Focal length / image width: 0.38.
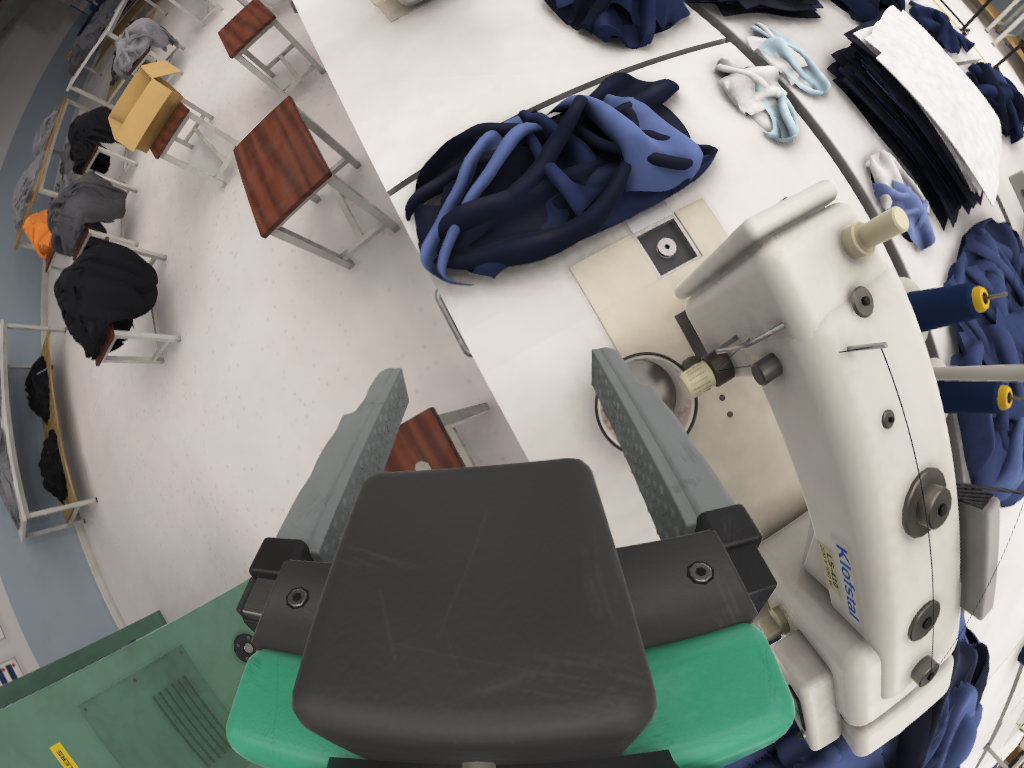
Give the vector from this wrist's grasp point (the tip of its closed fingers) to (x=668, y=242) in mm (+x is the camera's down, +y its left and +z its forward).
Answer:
(-149, -176, 216)

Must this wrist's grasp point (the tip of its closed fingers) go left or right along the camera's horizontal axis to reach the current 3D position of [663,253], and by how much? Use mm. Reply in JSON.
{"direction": "right", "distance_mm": 169}

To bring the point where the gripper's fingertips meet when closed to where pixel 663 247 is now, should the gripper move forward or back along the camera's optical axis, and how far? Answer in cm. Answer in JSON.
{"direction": "forward", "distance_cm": 21.7}

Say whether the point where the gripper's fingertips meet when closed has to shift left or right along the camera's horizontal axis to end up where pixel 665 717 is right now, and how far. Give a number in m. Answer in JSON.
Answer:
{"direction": "right", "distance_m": 0.025}

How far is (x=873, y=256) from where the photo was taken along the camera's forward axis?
0.449 ft

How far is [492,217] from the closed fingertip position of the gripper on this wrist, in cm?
26.7

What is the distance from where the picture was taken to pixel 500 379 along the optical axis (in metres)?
0.417

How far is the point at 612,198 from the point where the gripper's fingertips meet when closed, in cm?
27.1

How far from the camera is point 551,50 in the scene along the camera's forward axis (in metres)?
0.398

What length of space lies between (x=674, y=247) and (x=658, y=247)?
18 millimetres

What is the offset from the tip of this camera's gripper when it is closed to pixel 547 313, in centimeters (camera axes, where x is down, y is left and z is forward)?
(-7.0, -4.3, 23.9)

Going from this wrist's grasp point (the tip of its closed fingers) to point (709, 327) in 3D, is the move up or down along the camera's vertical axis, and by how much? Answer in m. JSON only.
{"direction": "up", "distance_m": 0.038}

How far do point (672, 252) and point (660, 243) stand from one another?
0.053 ft

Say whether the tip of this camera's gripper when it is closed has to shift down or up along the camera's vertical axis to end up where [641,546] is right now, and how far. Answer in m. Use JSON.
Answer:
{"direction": "down", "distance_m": 0.031}

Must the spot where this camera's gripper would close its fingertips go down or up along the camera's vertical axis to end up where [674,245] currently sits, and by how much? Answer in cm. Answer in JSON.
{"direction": "up", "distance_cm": 14.6}

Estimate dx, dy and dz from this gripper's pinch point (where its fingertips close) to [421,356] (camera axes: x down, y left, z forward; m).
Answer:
(-0.084, 0.283, 1.067)

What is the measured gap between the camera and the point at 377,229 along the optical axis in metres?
1.170

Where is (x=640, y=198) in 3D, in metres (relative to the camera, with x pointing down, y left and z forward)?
(-0.198, -0.137, 0.373)

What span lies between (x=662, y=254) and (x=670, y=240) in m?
0.019

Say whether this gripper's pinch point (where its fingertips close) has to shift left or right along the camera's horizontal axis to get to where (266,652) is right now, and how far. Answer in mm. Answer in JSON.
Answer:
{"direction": "left", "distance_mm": 32}
